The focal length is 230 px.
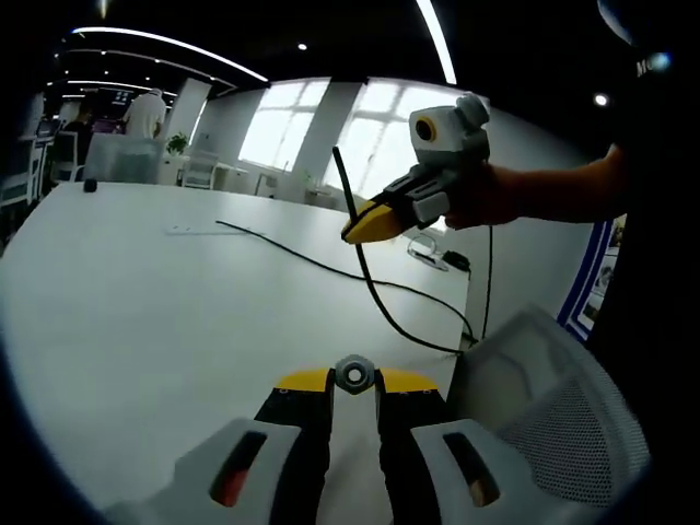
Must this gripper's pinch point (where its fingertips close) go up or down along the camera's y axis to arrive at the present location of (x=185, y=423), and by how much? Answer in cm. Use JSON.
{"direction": "down", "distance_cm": 6.7}

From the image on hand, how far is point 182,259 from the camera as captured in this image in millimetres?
327

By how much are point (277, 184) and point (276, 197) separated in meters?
0.108

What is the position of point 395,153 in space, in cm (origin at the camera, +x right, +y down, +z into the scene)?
(51.6, -137.3, 260.8)

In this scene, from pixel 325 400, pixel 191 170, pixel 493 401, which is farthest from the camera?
pixel 191 170

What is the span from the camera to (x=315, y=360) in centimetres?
25.8

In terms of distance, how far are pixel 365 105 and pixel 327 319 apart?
11.171 feet

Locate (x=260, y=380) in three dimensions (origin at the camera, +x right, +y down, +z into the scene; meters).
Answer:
(-0.092, 0.115, 0.197)

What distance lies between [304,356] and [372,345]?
11.4 centimetres

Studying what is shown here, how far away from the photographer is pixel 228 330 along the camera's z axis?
0.240m

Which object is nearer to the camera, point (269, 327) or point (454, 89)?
point (269, 327)

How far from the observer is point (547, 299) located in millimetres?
1729

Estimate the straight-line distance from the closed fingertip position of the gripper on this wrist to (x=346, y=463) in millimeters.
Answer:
110

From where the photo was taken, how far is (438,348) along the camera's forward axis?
1.238ft

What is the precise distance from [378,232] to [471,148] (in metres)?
0.127

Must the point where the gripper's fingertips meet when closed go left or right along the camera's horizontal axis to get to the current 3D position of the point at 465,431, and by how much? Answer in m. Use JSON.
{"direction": "right", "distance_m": 0.031}

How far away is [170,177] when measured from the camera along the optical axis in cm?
235.3

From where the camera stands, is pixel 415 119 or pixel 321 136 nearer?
pixel 415 119

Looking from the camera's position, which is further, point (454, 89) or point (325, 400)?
point (454, 89)

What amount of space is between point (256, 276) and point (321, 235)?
505mm

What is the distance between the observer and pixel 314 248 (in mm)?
690

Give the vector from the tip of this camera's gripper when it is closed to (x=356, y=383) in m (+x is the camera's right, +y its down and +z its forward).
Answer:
(-0.002, 0.008, 0.002)

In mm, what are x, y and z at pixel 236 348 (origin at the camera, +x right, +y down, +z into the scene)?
(-130, 93, 222)

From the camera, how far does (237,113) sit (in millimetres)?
4263

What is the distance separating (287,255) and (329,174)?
2817 mm

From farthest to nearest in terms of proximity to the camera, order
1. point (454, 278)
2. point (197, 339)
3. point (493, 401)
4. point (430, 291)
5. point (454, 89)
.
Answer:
point (454, 89)
point (454, 278)
point (430, 291)
point (493, 401)
point (197, 339)

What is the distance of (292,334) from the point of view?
0.289m
